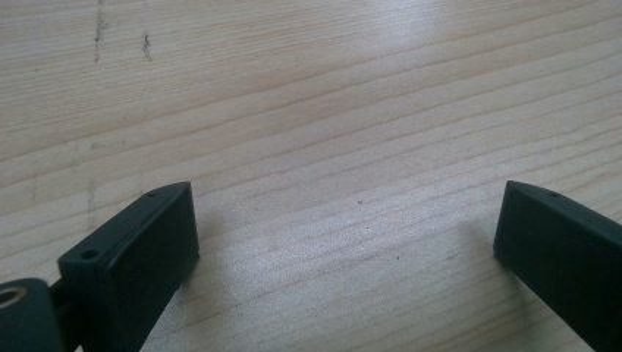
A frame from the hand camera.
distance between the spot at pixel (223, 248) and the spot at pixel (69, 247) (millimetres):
49
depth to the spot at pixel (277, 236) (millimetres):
101
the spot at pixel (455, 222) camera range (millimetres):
103
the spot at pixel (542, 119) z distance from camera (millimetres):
120
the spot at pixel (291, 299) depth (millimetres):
93
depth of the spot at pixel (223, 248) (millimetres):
100
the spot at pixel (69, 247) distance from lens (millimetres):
100
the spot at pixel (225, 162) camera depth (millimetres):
113
